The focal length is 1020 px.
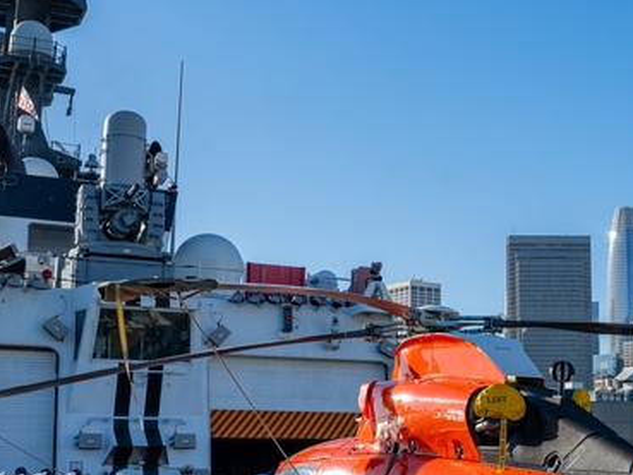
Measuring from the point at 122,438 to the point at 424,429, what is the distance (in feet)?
44.0

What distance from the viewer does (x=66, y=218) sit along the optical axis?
1219 inches

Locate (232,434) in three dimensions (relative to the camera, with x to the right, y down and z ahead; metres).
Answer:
(-1.86, 4.60, 24.31)

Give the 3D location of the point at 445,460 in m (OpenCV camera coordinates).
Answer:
(1.31, 2.28, 10.25)

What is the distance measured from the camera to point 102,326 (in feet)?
76.8

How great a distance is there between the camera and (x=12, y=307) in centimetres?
2335

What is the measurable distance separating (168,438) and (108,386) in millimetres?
1673

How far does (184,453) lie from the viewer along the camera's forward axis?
22.9m

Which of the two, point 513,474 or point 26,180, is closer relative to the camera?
point 513,474

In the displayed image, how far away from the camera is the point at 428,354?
35.3 feet

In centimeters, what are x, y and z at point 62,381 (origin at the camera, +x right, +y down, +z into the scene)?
(-242, 143, 1064)

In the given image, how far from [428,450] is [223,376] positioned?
1382 centimetres

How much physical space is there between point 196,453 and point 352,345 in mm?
4411

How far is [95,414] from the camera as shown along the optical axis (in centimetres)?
2285

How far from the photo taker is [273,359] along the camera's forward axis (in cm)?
2461

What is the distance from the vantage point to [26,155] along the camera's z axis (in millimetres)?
37102

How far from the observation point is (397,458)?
35.1 ft

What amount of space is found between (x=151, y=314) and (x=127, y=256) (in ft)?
7.22

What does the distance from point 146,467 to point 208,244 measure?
24.3 feet
